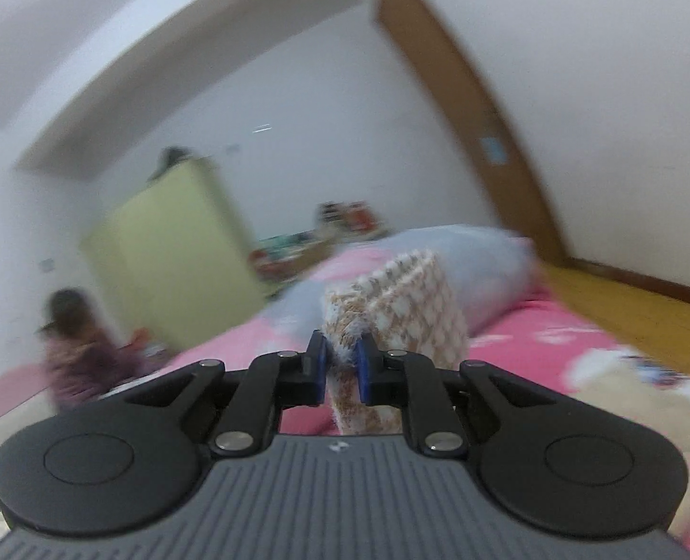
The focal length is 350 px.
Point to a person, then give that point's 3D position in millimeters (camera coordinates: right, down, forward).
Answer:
[75, 345], at (-892, 231, 927)

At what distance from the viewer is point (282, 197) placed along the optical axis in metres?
2.593

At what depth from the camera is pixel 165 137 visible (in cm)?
248.4

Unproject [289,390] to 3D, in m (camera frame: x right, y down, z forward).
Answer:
(-0.014, 0.029, 0.089)

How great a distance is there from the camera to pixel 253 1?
2017 millimetres

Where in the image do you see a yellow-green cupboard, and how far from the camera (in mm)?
(175,249), 2256 mm

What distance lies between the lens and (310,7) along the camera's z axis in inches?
86.00

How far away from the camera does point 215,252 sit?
227.0cm

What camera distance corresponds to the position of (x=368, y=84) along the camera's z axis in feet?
7.783

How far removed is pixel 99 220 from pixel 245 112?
1.543 meters

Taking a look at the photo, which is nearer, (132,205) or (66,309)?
(66,309)

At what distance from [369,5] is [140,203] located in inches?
88.21

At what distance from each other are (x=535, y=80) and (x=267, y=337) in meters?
1.388

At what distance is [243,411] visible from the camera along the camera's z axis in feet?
0.227

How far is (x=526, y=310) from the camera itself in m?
0.689

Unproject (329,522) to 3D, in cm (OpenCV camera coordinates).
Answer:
(-0.2, 3.4, 4.1)

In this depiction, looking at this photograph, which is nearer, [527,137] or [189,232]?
[527,137]

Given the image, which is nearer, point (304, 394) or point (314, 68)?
point (304, 394)

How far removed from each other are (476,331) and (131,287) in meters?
2.450
